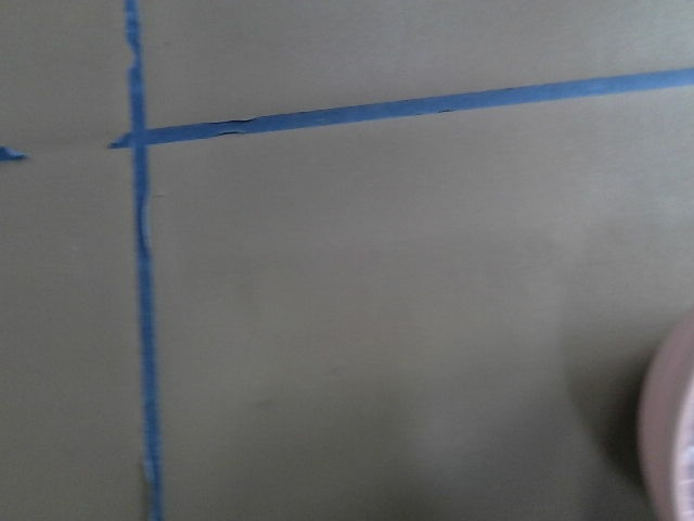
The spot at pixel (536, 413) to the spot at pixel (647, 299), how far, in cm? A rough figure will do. 9
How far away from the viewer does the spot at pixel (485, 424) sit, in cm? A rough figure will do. 30
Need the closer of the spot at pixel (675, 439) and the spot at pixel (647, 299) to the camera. spot at pixel (675, 439)
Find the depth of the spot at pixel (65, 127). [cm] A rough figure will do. 32
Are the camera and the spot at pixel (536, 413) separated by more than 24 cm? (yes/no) yes
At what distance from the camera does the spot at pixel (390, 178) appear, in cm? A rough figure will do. 30
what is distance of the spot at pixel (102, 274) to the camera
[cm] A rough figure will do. 31
